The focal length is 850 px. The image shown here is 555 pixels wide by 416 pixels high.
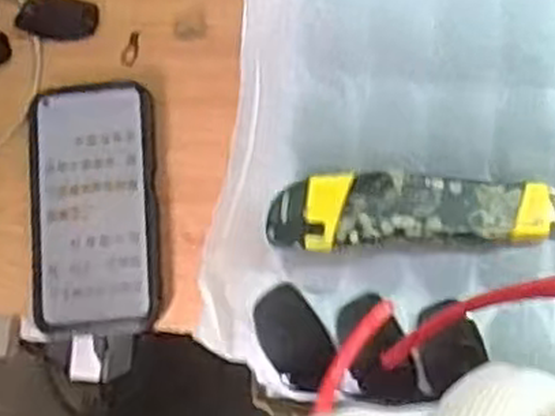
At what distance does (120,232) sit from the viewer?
1.884 feet

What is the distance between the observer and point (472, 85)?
43.8 cm

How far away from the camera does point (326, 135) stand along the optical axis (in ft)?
1.475

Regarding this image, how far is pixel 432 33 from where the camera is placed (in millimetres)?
441

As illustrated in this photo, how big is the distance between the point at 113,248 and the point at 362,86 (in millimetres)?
218

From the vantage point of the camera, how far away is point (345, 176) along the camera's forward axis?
43.4cm

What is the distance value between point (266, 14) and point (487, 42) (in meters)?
0.116

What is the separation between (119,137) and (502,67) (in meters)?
0.267

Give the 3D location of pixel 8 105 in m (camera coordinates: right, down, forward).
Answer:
(-0.182, -0.071, 0.624)

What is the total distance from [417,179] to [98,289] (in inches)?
9.67

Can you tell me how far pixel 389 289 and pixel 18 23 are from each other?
340mm

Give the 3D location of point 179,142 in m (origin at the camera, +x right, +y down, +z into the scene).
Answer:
(-0.064, -0.044, 0.589)

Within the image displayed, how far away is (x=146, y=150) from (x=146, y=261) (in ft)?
0.243

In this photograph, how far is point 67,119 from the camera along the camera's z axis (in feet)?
1.947

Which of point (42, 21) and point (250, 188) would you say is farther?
point (42, 21)

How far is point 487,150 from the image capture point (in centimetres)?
43.6

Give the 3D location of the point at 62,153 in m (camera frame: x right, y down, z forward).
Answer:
(-0.140, -0.036, 0.591)

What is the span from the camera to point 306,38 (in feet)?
1.461

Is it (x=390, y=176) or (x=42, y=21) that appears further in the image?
(x=42, y=21)

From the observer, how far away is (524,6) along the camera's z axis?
0.436m
